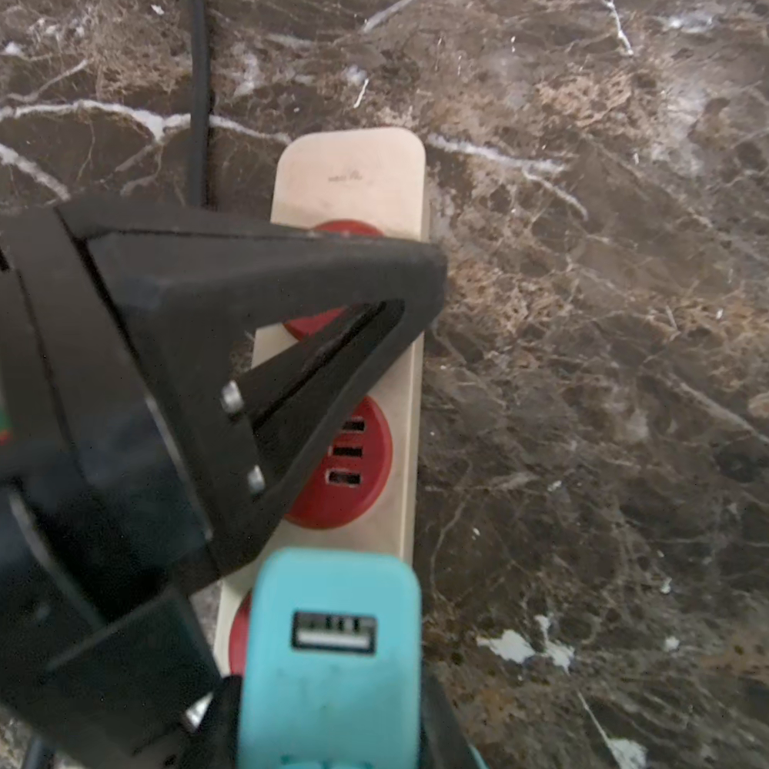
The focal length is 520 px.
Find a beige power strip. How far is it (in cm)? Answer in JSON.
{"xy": [355, 172], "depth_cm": 15.2}
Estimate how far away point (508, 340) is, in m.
0.164
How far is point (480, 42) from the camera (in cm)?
19.2
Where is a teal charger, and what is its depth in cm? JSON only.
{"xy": [329, 695], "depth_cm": 7.2}
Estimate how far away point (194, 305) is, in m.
0.076
